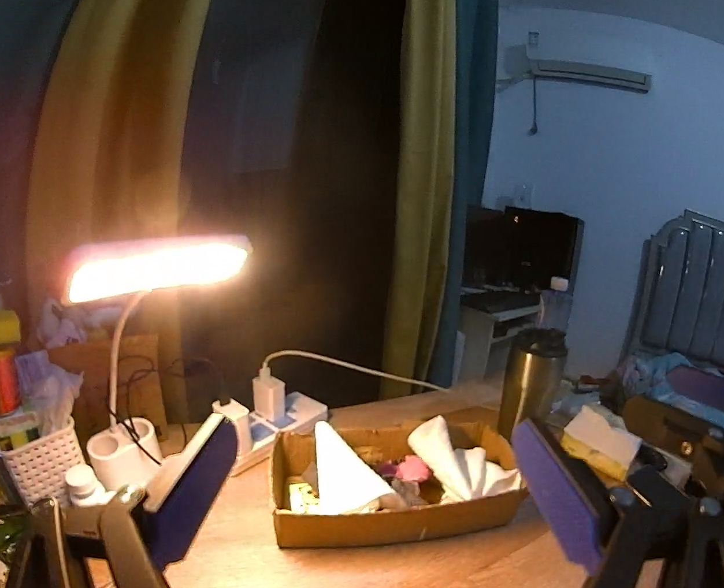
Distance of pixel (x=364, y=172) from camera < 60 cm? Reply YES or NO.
NO.
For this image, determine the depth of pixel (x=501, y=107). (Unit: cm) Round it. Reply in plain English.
195 cm.
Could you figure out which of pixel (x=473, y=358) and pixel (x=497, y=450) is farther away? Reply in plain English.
Probably pixel (x=473, y=358).
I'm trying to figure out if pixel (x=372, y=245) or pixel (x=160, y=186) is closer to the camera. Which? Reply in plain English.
Pixel (x=160, y=186) is in front.
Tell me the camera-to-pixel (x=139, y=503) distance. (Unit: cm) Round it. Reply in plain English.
Depth: 6 cm.
